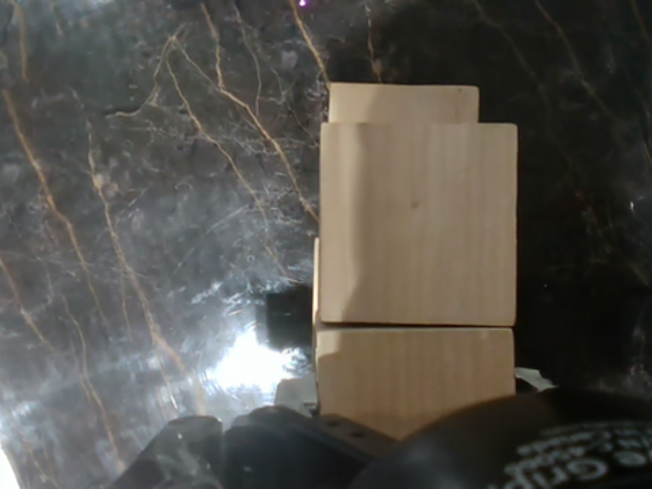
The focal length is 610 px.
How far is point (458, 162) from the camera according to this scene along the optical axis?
185mm

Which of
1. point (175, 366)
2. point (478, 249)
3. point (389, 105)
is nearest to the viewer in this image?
point (478, 249)

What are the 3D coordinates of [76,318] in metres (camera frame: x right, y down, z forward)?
(-0.122, 0.036, 0.295)

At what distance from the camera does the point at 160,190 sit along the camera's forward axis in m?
0.298

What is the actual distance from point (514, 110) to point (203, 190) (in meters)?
0.156

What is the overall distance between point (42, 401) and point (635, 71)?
328 millimetres

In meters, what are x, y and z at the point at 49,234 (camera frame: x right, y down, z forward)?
(-0.135, -0.005, 0.296)

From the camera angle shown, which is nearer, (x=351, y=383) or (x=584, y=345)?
(x=351, y=383)

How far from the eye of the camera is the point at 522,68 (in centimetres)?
30.4

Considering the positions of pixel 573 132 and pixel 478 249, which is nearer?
pixel 478 249

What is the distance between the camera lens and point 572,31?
1.000 ft

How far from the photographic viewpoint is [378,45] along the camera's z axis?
302mm

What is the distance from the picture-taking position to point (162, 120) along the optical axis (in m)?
0.299

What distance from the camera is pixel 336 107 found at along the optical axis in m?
0.243

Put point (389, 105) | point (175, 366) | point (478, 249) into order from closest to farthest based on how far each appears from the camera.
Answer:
point (478, 249)
point (389, 105)
point (175, 366)

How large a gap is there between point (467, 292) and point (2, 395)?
0.771ft

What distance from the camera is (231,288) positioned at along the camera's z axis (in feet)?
0.976

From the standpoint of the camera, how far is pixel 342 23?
302 mm

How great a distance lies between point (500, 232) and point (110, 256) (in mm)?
193

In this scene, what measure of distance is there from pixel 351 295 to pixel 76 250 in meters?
0.172

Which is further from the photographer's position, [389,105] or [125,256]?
[125,256]

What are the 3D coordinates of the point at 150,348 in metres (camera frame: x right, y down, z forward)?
(-0.086, 0.051, 0.296)

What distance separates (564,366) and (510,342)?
129 mm
